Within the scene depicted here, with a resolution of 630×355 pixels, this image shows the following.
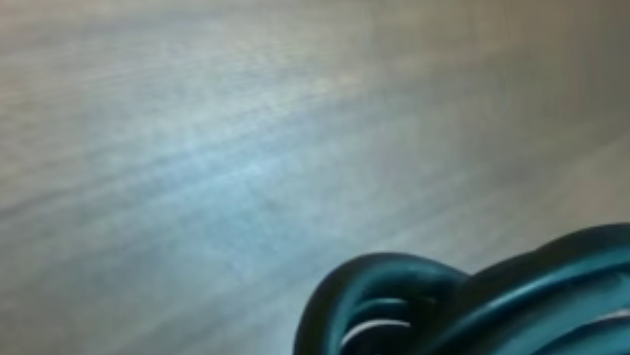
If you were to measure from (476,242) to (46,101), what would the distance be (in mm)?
289

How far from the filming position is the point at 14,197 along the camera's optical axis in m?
0.257

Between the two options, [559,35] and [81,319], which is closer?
[81,319]

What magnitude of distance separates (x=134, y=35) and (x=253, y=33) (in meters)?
0.066

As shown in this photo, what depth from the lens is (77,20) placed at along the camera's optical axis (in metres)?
0.285

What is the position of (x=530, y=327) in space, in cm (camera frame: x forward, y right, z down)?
(9.2, 2.9, 2.0)

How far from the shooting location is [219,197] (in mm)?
320

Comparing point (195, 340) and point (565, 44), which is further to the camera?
point (565, 44)

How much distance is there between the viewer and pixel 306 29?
375mm

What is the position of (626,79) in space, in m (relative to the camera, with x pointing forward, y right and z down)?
(0.694, 0.312, -0.098)

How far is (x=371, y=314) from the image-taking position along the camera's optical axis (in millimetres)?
97

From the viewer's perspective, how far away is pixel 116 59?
29.4 centimetres

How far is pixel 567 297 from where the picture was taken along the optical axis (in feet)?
0.314

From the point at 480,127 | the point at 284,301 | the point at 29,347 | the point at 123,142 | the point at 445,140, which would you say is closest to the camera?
the point at 29,347

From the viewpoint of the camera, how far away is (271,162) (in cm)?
34.4

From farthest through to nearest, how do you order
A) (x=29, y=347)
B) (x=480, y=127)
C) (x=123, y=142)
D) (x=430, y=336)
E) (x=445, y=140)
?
1. (x=480, y=127)
2. (x=445, y=140)
3. (x=123, y=142)
4. (x=29, y=347)
5. (x=430, y=336)

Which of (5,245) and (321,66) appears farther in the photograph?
(321,66)

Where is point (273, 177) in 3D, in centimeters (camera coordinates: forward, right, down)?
(34.4, -1.9, 0.0)

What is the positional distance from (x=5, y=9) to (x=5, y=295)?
0.335 feet

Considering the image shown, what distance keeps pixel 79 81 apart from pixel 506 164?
0.319 meters

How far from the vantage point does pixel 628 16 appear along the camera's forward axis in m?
0.720

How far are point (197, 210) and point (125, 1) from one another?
0.091 meters

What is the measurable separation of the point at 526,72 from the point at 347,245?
252 mm
